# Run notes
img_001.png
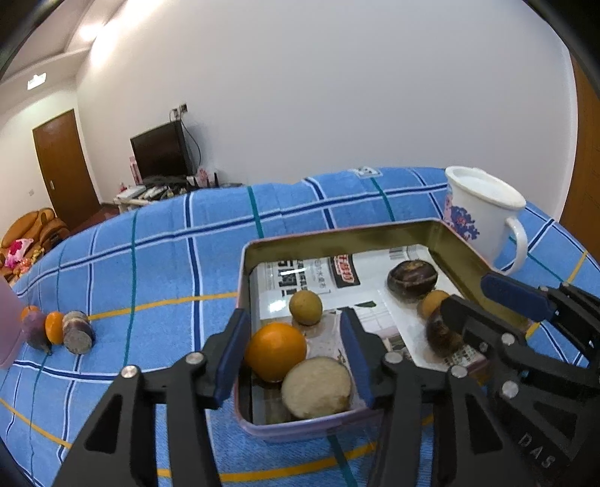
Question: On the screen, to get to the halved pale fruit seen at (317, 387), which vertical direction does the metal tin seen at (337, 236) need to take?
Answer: down

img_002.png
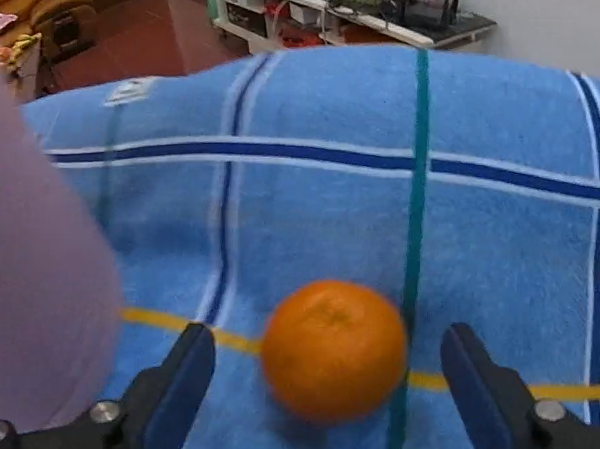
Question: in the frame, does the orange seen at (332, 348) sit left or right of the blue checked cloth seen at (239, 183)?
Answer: right

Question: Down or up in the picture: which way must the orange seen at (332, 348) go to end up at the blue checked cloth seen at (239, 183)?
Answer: up

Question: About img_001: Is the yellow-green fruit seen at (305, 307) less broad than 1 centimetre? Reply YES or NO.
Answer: NO

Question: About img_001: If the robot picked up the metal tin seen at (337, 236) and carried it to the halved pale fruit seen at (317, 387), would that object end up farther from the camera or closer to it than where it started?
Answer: closer

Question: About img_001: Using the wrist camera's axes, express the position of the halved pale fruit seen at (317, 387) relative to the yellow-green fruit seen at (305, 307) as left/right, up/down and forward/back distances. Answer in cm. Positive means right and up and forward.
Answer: 0.2, -2.5, -7.0

